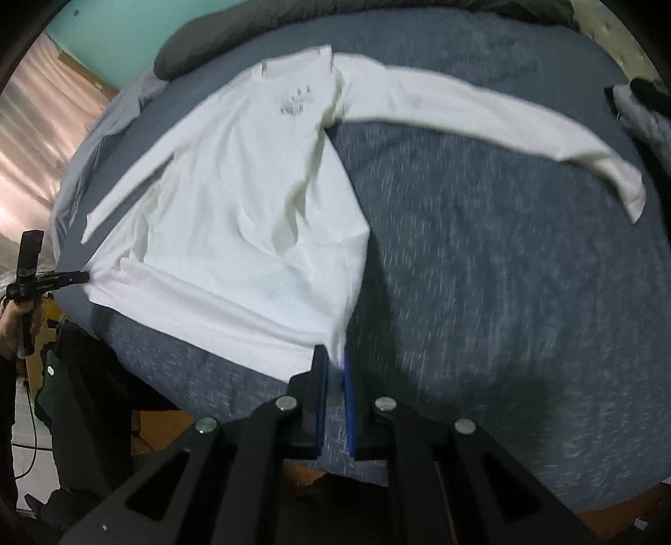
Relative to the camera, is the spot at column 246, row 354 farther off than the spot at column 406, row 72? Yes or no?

No

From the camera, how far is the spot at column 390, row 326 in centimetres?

18.4

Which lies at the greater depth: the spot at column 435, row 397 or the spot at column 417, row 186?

spot at column 417, row 186

